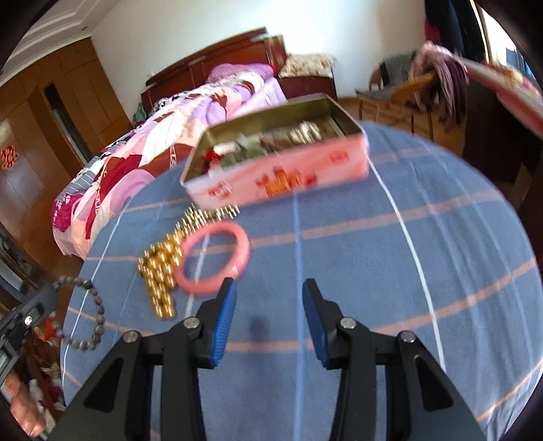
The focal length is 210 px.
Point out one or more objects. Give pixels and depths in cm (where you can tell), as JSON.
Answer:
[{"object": "blue checked cloth", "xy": [407, 254], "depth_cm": 13.1}, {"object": "pink open tin", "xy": [282, 180], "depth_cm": 20.2}, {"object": "pink bangle", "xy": [214, 261]}]

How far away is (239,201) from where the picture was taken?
218 mm

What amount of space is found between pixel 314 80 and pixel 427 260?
2027mm

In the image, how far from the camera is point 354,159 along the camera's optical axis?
0.183 m

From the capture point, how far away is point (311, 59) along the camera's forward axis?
4.715 feet

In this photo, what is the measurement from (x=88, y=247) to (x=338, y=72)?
8.380ft

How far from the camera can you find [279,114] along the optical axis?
284mm

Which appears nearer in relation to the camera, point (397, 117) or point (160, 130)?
point (160, 130)

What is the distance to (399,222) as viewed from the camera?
15.0cm

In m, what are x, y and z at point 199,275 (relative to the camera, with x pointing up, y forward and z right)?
(-0.040, 0.178, -0.059)

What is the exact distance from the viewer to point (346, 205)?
180 mm

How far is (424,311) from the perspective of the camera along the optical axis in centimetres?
10.1

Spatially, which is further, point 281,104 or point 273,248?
point 281,104

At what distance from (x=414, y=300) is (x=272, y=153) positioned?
0.660ft

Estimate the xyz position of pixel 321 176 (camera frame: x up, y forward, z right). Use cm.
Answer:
(5.5, 19.8, 5.6)

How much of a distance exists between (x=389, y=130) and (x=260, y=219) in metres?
0.230

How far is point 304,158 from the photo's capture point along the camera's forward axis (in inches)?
7.23

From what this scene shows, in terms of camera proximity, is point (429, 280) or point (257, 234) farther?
point (257, 234)
